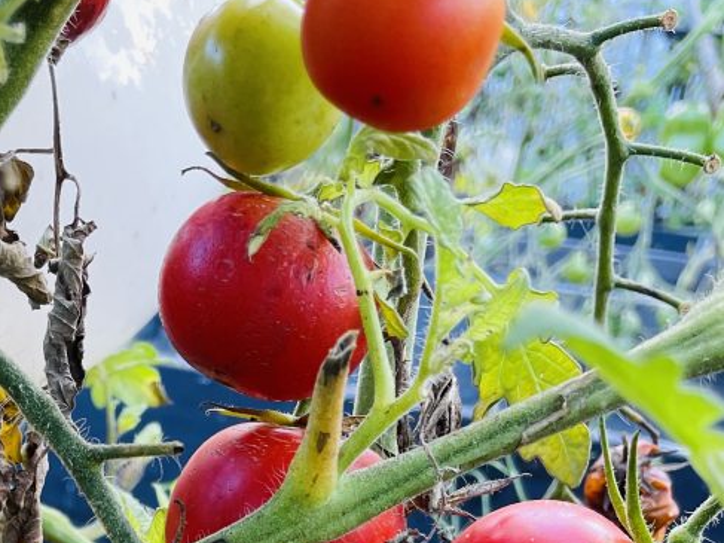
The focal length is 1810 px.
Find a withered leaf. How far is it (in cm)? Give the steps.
Position in the image: (69, 317)
Edge pixels: (64, 414), (76, 219)
Size in pixels = sqrt((76 - 64)^2 + (414 - 219)^2) = 195 px
Actual size ≈ 3.8 cm
Depth = focal length * actual size / size in pixels = 1810 * 3.8 / 195 = 35.3 cm
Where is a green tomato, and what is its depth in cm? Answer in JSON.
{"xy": [254, 84], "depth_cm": 33.9}
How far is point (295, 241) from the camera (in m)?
0.361
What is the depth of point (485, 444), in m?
0.348
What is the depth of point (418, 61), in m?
0.271
